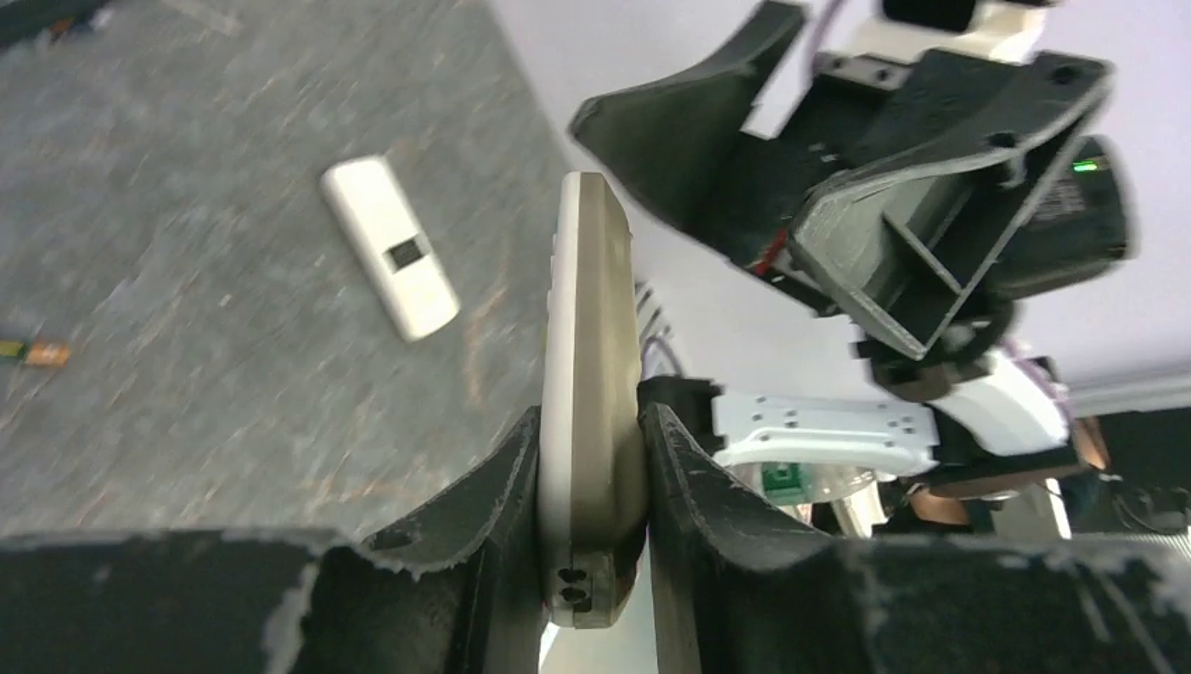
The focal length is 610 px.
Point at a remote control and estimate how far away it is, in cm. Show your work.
Position in the image: (591, 325)
Edges: (542, 400), (636, 400)
Size in the image = 636 - 542 = 94 px
Physical size ≈ 2.0 cm
Distance = focal length · physical size / size in the image = 610 · 2.0 / 94 = 13.0 cm
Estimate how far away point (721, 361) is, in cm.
85.6
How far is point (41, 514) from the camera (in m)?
0.257
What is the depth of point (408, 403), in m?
0.438
